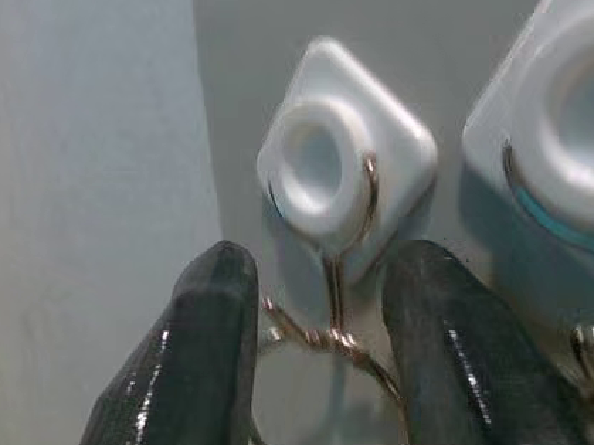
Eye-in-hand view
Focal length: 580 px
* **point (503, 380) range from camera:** 6.9cm
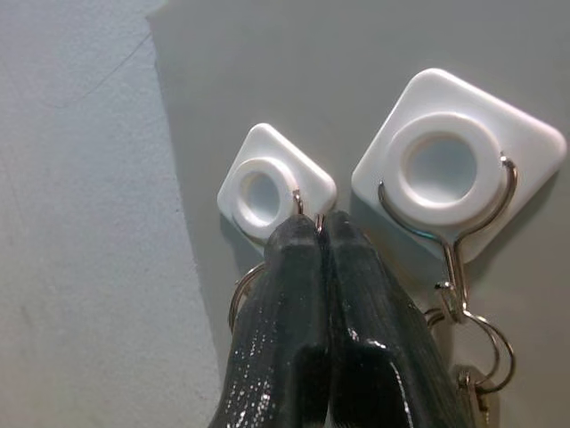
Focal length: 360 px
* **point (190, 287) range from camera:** 17.0cm
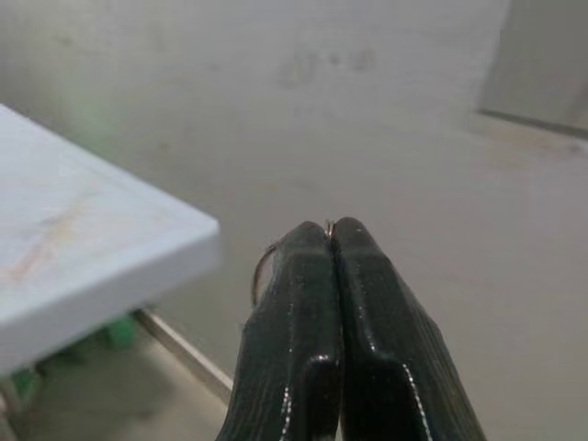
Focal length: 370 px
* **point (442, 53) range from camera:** 38.0cm
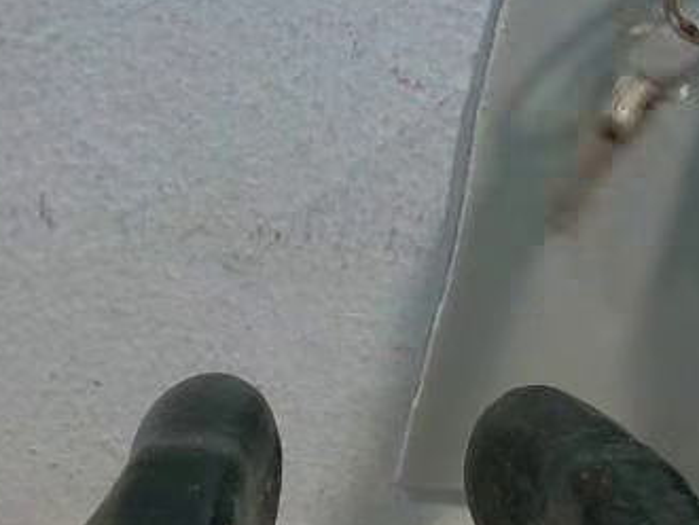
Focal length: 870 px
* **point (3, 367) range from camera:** 20.5cm
